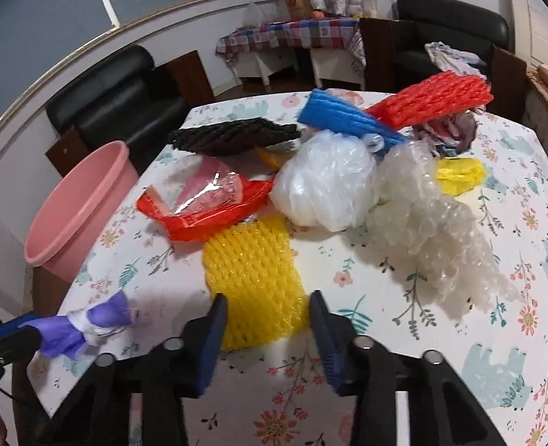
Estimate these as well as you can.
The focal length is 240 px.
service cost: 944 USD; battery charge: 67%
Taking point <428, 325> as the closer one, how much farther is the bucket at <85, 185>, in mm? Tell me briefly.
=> 225 mm, approximately.
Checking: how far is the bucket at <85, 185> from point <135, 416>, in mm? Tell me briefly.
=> About 390 mm apart.
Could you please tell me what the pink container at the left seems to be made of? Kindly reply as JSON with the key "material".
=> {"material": "plastic"}
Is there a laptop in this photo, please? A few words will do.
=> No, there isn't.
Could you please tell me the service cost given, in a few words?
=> 944 USD
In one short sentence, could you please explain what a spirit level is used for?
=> A spirit level is used to check whether a surface is perfectly horizontal or vertical.
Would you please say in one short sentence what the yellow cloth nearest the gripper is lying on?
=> The yellow cloth is lying on the table with the floral pattern.
